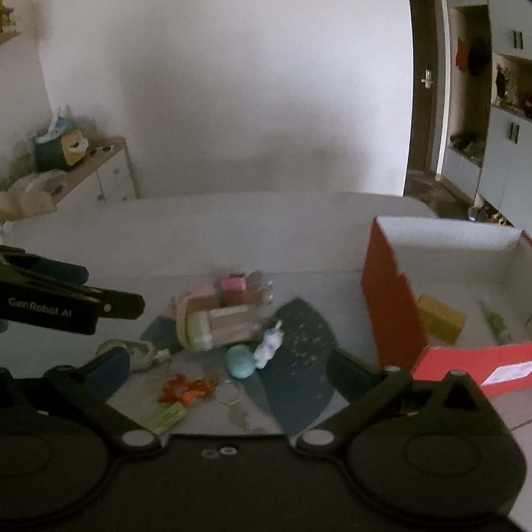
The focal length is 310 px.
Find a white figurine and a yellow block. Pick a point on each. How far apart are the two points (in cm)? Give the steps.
White figurine: at (273, 339), depth ~ 32.8 cm
Yellow block: at (443, 322), depth ~ 29.9 cm
Gap across the image ~ 21.1 cm
Depth gap = 32.8 - 29.9 = 2.9 cm
Distance = sqrt(gap across the image**2 + depth gap**2) = sqrt(21.1**2 + 2.9**2) = 21.3 cm
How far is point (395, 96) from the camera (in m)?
0.983
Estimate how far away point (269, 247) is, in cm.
51.1
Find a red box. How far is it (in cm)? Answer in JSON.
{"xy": [459, 263], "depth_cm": 36.1}
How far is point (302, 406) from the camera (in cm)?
28.6
